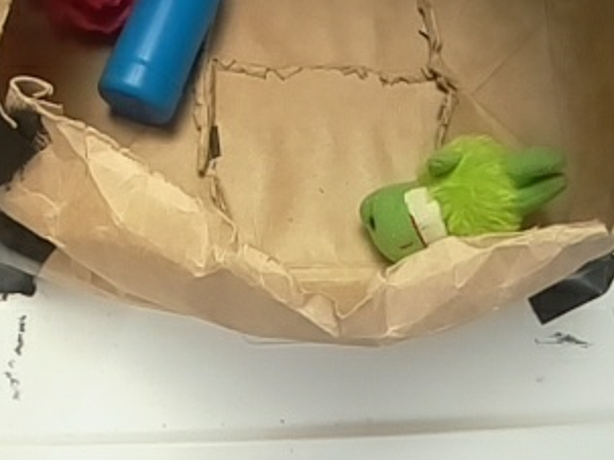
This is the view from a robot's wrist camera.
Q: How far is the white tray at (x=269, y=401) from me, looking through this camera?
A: 28.2 cm
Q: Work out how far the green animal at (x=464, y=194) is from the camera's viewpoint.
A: 27.4 cm
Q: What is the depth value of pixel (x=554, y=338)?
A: 30.3 cm
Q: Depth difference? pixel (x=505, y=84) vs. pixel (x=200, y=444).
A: 5.5 cm
